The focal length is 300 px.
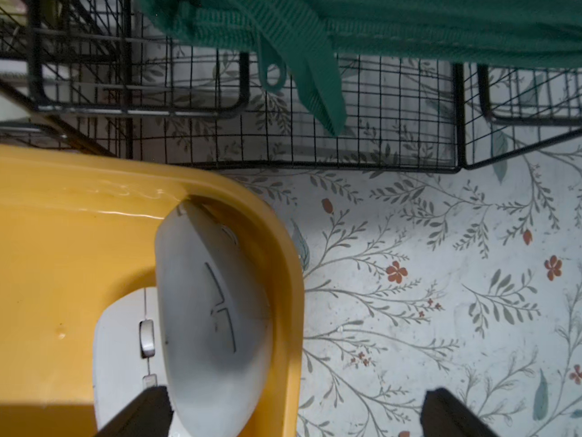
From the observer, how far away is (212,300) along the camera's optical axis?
12.5 cm

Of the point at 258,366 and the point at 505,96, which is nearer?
the point at 258,366

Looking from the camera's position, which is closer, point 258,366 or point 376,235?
point 258,366

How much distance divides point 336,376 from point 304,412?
30 millimetres

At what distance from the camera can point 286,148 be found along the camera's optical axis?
0.200 m

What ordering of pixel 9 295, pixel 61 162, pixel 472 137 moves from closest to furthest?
pixel 61 162
pixel 9 295
pixel 472 137

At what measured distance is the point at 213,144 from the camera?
0.192m

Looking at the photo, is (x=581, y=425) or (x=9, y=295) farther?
(x=581, y=425)

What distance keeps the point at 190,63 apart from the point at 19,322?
168 mm

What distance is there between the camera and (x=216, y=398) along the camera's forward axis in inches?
4.92

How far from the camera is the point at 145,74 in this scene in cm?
18.5

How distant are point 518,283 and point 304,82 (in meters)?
0.223

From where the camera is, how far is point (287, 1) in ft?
0.282

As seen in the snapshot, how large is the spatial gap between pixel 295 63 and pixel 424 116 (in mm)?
152

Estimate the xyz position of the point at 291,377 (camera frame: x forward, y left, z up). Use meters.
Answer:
(0.132, 0.000, -0.066)

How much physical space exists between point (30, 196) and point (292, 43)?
0.160 metres

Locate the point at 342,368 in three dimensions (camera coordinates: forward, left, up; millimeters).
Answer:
(198, -34, -94)

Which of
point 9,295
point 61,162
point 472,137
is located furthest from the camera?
point 472,137

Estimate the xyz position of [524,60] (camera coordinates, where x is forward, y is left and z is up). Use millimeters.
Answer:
(114, -88, 55)

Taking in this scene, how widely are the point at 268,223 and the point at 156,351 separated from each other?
9.4 cm

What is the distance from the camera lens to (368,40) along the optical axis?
103 millimetres

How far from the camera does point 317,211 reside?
0.202 m

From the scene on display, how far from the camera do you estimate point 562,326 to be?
0.225 m
